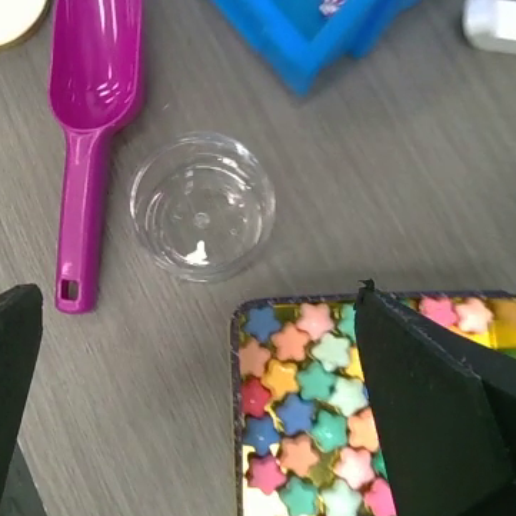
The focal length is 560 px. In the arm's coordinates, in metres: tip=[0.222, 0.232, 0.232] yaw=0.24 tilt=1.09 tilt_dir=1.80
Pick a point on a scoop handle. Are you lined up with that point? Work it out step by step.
Scoop handle: pixel (87, 147)
Going straight down, the gripper lands at: (194, 332)
Gap right in the image ≈ -0.065 m
Gap up in the image ≈ 0.108 m
Image right, in the arm's axes = (cos(yaw), sin(yaw)) = (cos(0.24), sin(0.24)) = (0.971, 0.238)
Image up, in the arm's axes = (-sin(yaw), cos(yaw)) = (-0.238, 0.971)
Move = gap right × image right + gap up × image up = -0.065 × (0.971, 0.238) + 0.108 × (-0.238, 0.971) = (-0.089, 0.089) m
Goal = tip + move = (0.222, 0.232) + (-0.089, 0.089) = (0.133, 0.321) m
Length of the move = √((-0.089)² + 0.089²) = 0.126 m
Lined up (within 0.02 m)? 0.126 ≥ 0.02, so no
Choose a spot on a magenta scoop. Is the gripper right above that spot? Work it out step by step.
Magenta scoop: pixel (97, 69)
Going straight down, the gripper lands at: (194, 332)
Gap right in the image ≈ -0.065 m
Gap up in the image ≈ 0.167 m
Image right, in the arm's axes = (cos(yaw), sin(yaw)) = (cos(0.24), sin(0.24)) = (0.971, 0.238)
Image up, in the arm's axes = (-sin(yaw), cos(yaw)) = (-0.238, 0.971)
Move = gap right × image right + gap up × image up = -0.065 × (0.971, 0.238) + 0.167 × (-0.238, 0.971) = (-0.103, 0.147) m
Goal = tip + move = (0.222, 0.232) + (-0.103, 0.147) = (0.119, 0.379) m
Length of the move = √((-0.103)² + 0.147²) = 0.179 m
Lined up (within 0.02 m)? 0.179 ≥ 0.02, so no
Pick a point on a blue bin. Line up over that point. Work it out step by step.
Blue bin: pixel (272, 12)
Going straight down, the gripper lands at: (194, 332)
Gap right in the image ≈ 0.044 m
Gap up in the image ≈ 0.188 m
Image right, in the arm's axes = (cos(yaw), sin(yaw)) = (cos(0.24), sin(0.24)) = (0.971, 0.238)
Image up, in the arm's axes = (-sin(yaw), cos(yaw)) = (-0.238, 0.971)
Move = gap right × image right + gap up × image up = 0.044 × (0.971, 0.238) + 0.188 × (-0.238, 0.971) = (-0.002, 0.193) m
Goal = tip + move = (0.222, 0.232) + (-0.002, 0.193) = (0.220, 0.425) m
Length of the move = √((-0.002)² + 0.193²) = 0.193 m
Already lined up (within 0.02 m)? 0.193 ≥ 0.02, so no
